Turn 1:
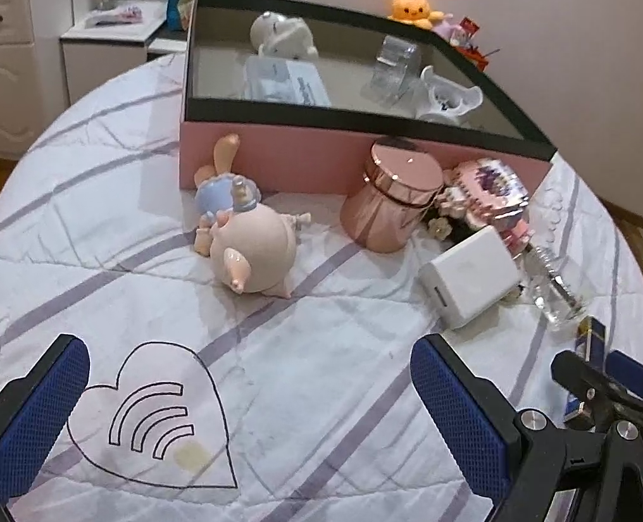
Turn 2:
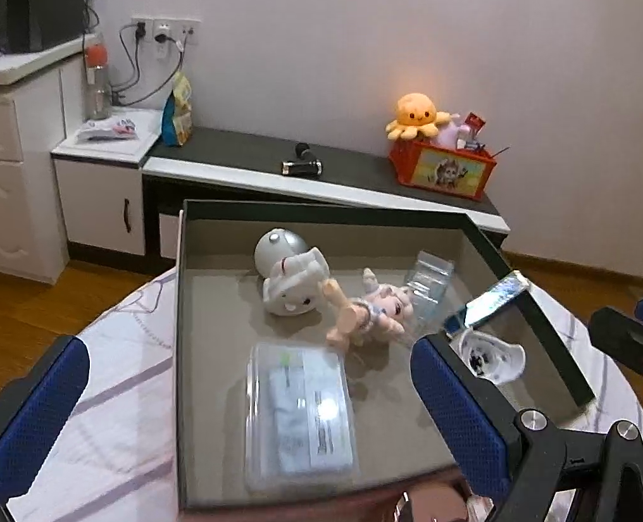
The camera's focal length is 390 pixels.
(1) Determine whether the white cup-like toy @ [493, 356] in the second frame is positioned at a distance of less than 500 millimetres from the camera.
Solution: Yes.
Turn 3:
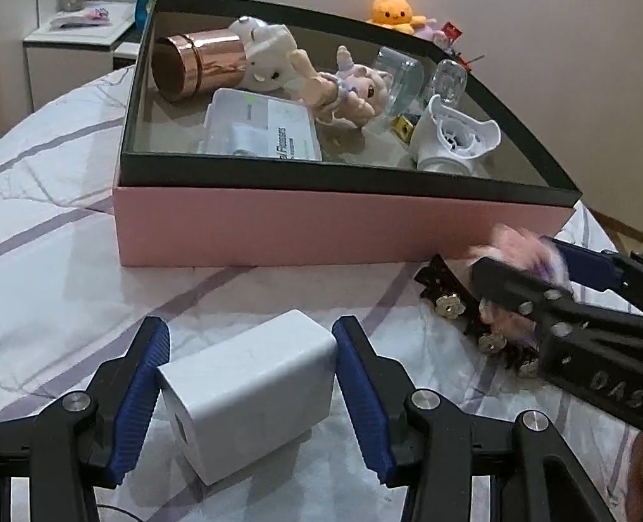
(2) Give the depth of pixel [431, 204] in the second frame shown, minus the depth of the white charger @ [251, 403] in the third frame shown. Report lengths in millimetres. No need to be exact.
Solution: 1101 millimetres.
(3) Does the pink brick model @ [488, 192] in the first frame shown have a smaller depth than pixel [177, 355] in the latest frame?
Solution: No.
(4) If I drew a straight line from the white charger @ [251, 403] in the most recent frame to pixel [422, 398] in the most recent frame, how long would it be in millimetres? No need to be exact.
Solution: 44 millimetres.
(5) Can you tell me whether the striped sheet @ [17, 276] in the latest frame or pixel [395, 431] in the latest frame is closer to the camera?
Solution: Pixel [395, 431] in the latest frame.
